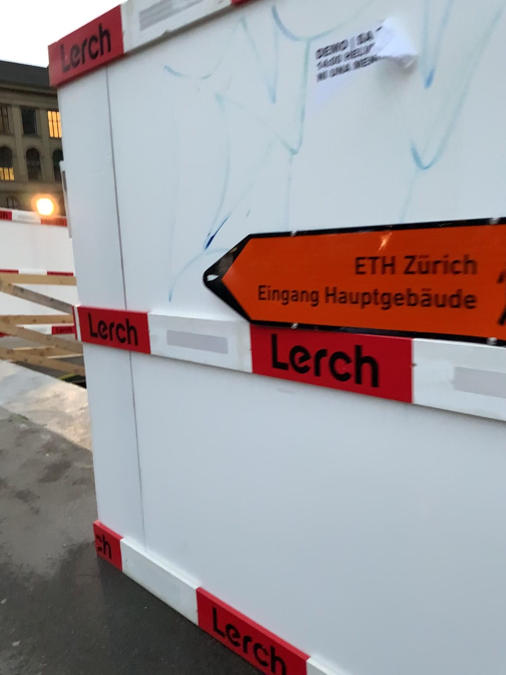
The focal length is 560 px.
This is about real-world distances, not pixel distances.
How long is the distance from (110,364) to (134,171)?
757 mm

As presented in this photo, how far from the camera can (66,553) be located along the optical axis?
8.16 feet

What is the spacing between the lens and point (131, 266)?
1.98 m

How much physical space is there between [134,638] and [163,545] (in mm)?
326

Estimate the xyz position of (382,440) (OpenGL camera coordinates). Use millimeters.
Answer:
(308, -261, -1323)

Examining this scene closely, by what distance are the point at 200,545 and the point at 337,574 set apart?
599 mm

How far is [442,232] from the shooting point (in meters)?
1.14

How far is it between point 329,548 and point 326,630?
0.26m

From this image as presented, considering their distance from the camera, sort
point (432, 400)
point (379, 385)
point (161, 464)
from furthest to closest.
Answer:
point (161, 464), point (379, 385), point (432, 400)

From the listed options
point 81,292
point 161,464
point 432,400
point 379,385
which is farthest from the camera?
point 81,292

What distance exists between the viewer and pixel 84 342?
90.6 inches

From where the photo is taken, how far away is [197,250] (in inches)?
67.8

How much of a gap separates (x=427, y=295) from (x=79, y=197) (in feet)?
4.85

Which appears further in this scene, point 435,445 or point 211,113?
point 211,113

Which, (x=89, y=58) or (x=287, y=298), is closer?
(x=287, y=298)

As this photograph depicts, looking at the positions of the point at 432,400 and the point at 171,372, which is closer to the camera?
the point at 432,400

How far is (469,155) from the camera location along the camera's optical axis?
1.10 metres

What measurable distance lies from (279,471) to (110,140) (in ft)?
4.15

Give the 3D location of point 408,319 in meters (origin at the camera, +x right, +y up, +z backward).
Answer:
(0.34, 0.02, -1.22)

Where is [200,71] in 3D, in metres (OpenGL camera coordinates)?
(-0.15, 0.74, -1.60)

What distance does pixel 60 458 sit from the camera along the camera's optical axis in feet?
11.5

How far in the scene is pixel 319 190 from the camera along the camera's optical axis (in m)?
1.35

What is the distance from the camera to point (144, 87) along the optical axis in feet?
5.84
